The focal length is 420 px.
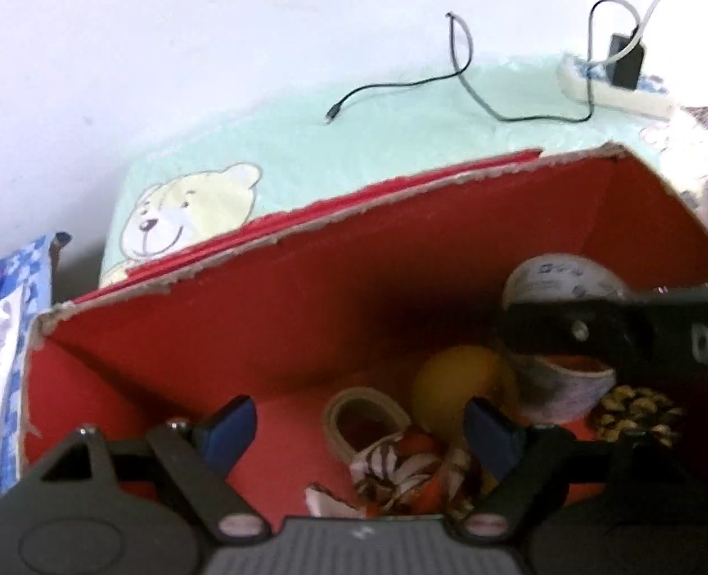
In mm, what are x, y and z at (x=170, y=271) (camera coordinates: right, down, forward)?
(-70, -7, 148)

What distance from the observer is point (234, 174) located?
15.93 inches

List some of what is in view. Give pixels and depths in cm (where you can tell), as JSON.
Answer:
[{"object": "pine cone", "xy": [635, 414], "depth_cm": 16.8}, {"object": "small beige tape ring", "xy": [362, 417]}, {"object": "power strip", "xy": [632, 100], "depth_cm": 40.8}, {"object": "patterned cloth", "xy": [404, 470], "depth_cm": 16.3}, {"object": "yellow ball", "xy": [458, 383], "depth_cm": 18.2}, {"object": "black cable", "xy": [624, 64]}]

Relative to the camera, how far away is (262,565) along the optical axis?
0.049 meters

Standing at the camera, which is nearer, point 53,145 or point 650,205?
point 650,205

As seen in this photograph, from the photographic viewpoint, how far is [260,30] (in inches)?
16.18

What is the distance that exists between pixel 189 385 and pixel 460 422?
0.140 meters

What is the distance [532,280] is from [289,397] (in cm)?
16.1

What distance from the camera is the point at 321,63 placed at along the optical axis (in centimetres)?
46.5

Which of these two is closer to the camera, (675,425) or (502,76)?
(675,425)

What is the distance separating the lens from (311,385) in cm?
24.7

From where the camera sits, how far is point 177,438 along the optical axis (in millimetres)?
89

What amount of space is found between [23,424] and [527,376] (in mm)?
223

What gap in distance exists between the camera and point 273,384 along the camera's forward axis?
0.765ft

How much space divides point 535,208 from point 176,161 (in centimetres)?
40.1

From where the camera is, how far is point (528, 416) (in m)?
0.217

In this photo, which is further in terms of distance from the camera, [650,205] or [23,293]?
[23,293]

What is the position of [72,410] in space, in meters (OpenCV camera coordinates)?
(-0.121, 0.051, 0.143)
